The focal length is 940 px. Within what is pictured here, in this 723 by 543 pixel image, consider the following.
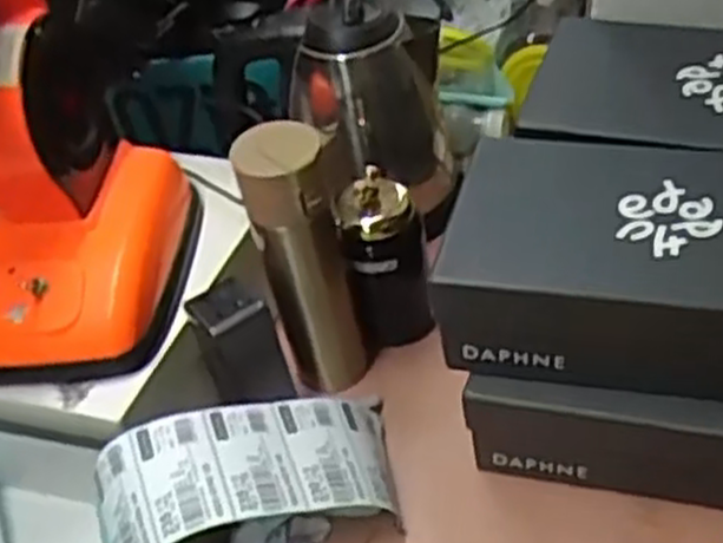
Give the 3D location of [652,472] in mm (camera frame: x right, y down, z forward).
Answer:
(213, 147, 665)

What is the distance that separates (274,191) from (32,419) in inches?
9.51

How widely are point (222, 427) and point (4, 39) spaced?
29.9 centimetres

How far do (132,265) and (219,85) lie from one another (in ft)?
0.683

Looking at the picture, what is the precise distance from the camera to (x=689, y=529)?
2.139 feet

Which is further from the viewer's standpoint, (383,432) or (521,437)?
(383,432)

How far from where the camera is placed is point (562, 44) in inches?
29.79

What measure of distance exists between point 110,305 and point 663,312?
0.389 m

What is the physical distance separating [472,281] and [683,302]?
0.135 m

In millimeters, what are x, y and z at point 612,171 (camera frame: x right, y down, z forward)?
(180, -72, 665)

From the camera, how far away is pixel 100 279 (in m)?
0.707

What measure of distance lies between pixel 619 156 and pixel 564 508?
26.6cm

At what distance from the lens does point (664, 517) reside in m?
0.663

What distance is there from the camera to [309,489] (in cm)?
65.7

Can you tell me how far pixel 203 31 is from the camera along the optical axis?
93.5 cm

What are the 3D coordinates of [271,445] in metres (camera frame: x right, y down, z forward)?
(-0.063, 0.125, 0.681)

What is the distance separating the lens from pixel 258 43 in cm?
82.4

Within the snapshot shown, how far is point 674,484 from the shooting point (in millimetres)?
667

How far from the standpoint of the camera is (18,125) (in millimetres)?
664

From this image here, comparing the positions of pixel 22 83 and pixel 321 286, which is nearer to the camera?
pixel 22 83

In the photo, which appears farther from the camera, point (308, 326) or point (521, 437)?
point (308, 326)
